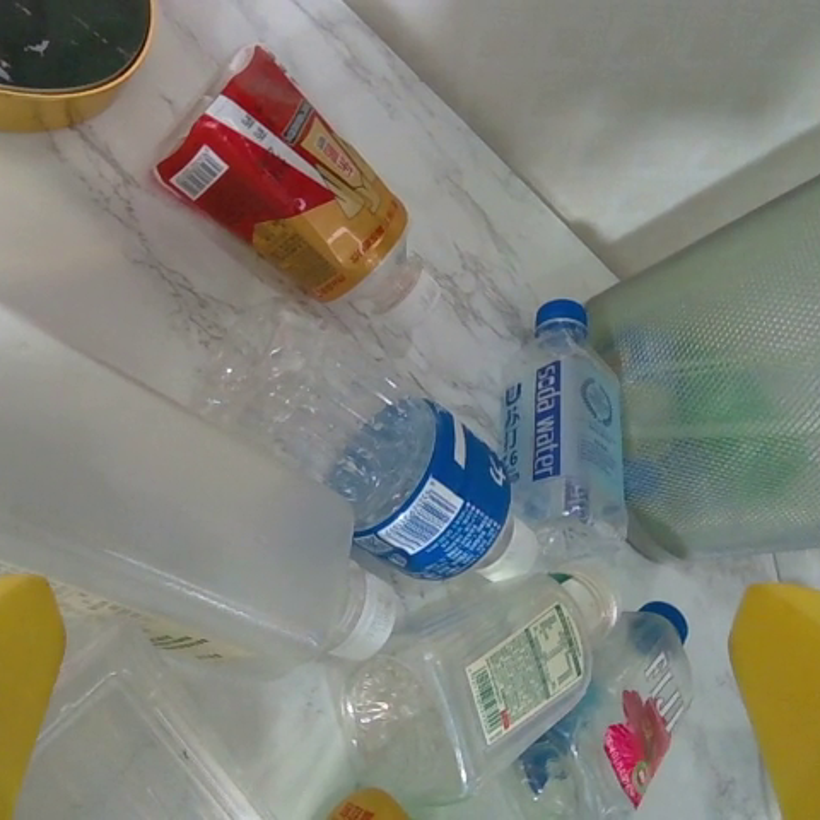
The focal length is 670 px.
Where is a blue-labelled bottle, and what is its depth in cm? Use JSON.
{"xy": [426, 487], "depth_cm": 24.1}
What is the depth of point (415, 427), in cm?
25.7
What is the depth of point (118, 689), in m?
0.147
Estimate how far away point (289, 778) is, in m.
0.228
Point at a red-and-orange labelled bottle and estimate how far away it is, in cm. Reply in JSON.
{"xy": [286, 180], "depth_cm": 25.2}
